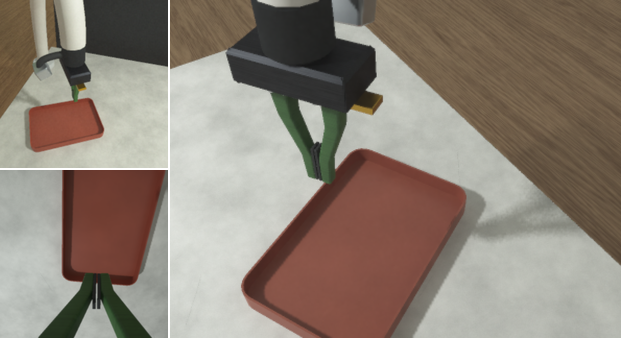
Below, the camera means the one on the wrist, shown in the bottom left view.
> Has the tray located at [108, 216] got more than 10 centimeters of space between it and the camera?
Yes.
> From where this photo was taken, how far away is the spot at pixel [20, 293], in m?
Roughly 0.30 meters.
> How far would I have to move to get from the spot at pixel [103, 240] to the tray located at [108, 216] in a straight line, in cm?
Roughly 4 centimeters.
